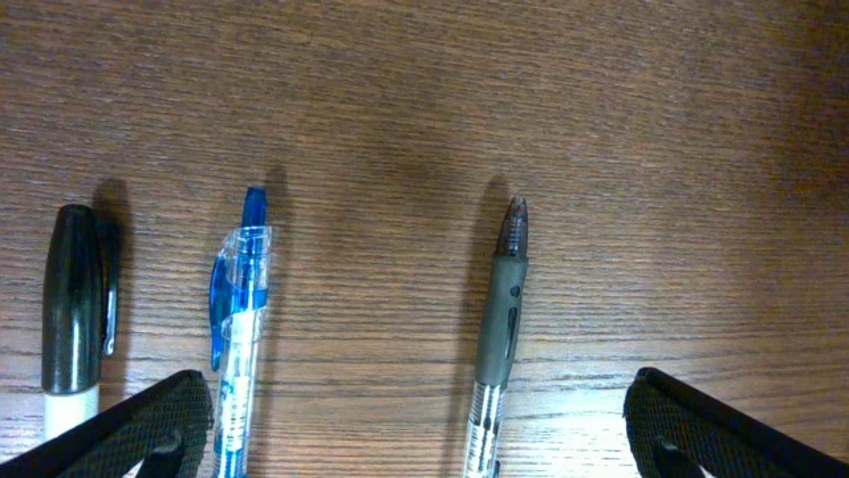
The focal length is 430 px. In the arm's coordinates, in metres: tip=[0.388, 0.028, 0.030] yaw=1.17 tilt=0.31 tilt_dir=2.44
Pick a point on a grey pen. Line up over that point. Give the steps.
Grey pen: at (502, 310)
Spot straight below the gripper: (410, 327)
Gap right in the image ≈ 0.026 m
Gap up in the image ≈ 0.009 m
Image right, in the arm's axes = (cos(yaw), sin(yaw)) = (cos(1.17), sin(1.17)) = (0.390, 0.921)
Image up, in the arm's axes = (-sin(yaw), cos(yaw)) = (-0.921, 0.390)
Move = gap right × image right + gap up × image up = 0.026 × (0.390, 0.921) + 0.009 × (-0.921, 0.390) = (0.002, 0.027) m
Target = tip + move = (0.388, 0.028) + (0.002, 0.027) = (0.390, 0.055) m
Length of the move = √(0.002² + 0.027²) = 0.027 m
Lined up before moving (within 0.02 m)? 0.027 ≥ 0.02, so no
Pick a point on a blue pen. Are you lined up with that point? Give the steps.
Blue pen: at (243, 260)
Spot straight below the gripper: (410, 327)
Gap right in the image ≈ -0.046 m
Gap up in the image ≈ 0.024 m
Image right, in the arm's axes = (cos(yaw), sin(yaw)) = (cos(1.17), sin(1.17)) = (0.390, 0.921)
Image up, in the arm's axes = (-sin(yaw), cos(yaw)) = (-0.921, 0.390)
Move = gap right × image right + gap up × image up = -0.046 × (0.390, 0.921) + 0.024 × (-0.921, 0.390) = (-0.040, -0.033) m
Target = tip + move = (0.388, 0.028) + (-0.040, -0.033) = (0.348, -0.005) m
Length of the move = √((-0.040)² + (-0.033)²) = 0.052 m
Lined up (within 0.02 m)? 0.052 ≥ 0.02, so no
